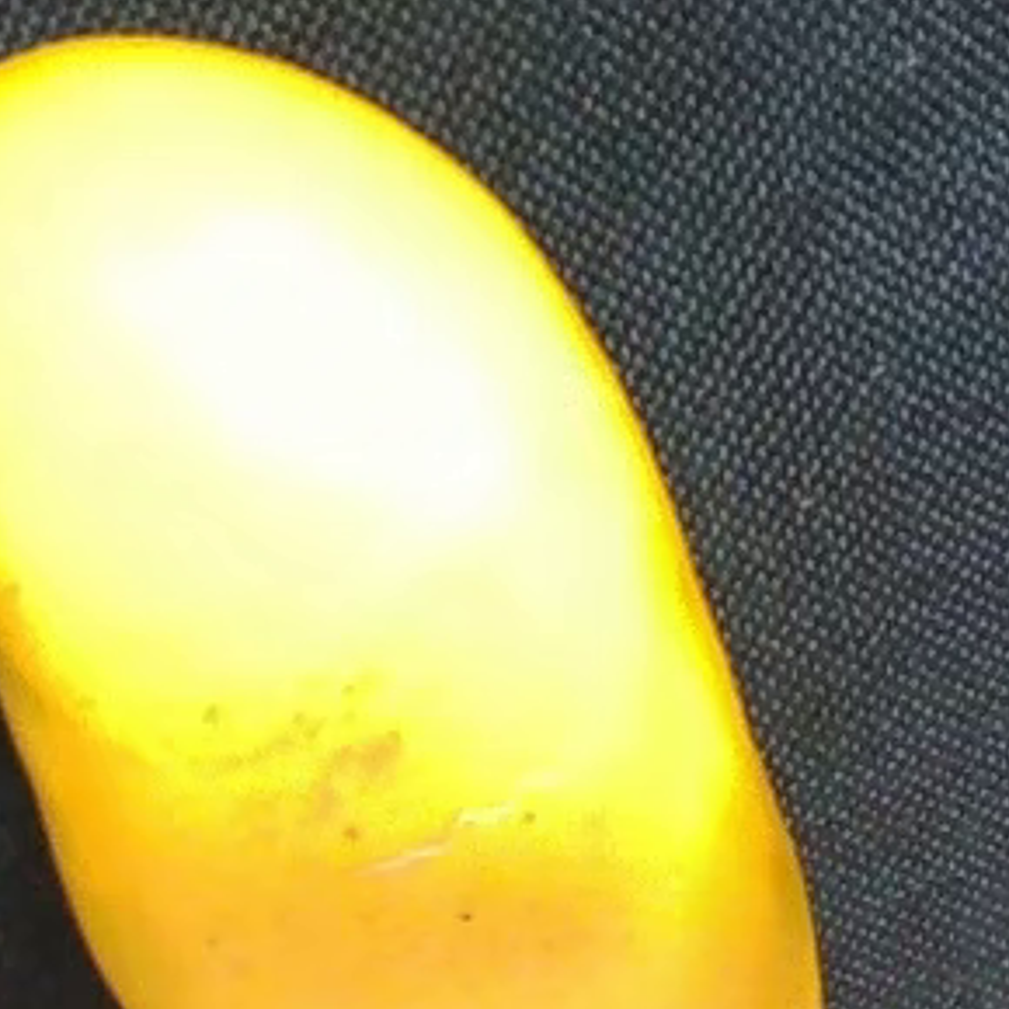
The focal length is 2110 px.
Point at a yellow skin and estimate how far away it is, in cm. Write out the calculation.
Position in the image: (259, 440)
Opposite edges: (30, 770), (665, 502)
Size in pixels = √((665 - 30)² + (770 - 502)²) = 689 px
Physical size ≈ 5.5 cm
Depth = focal length · physical size / size in pixels = 2110 · 5.5 / 689 = 16.8 cm
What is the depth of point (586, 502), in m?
0.162
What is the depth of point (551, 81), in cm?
20.1
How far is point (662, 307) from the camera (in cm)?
21.1
